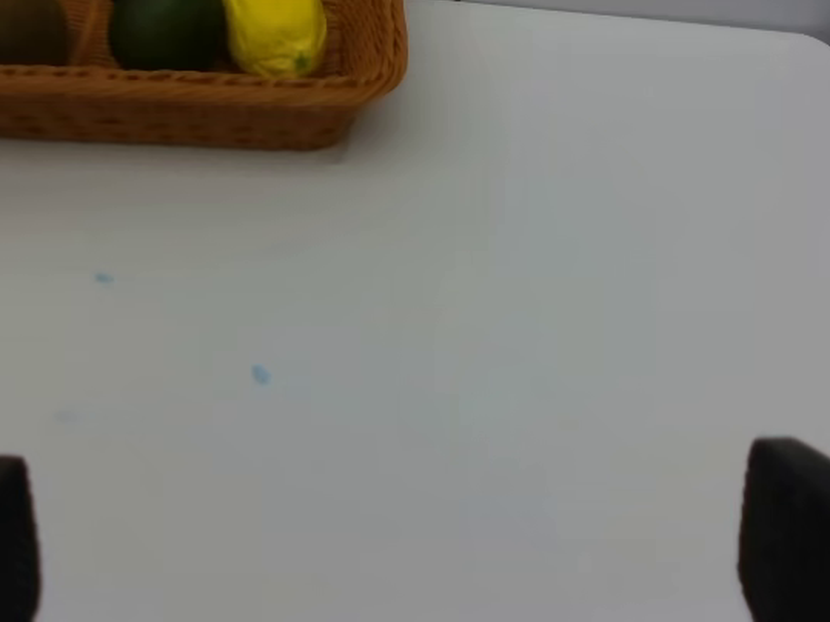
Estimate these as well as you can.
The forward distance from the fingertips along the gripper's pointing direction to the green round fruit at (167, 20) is 43.6 centimetres.
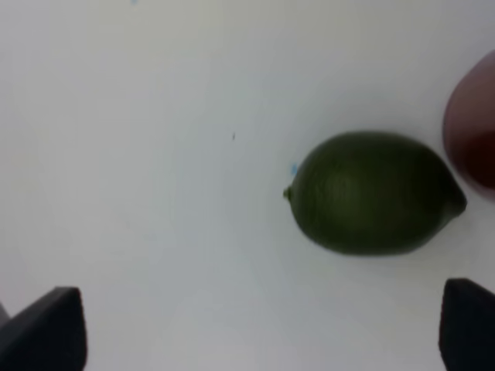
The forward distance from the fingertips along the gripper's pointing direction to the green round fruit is 7.0 centimetres.
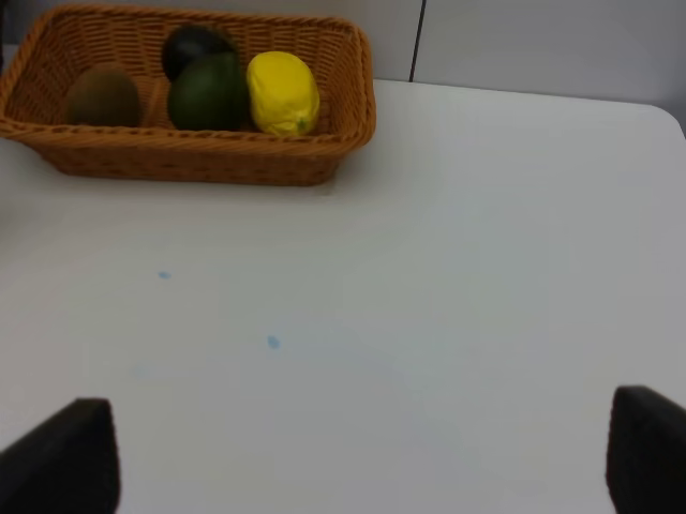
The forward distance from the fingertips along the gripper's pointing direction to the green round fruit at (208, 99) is 43.5 centimetres.
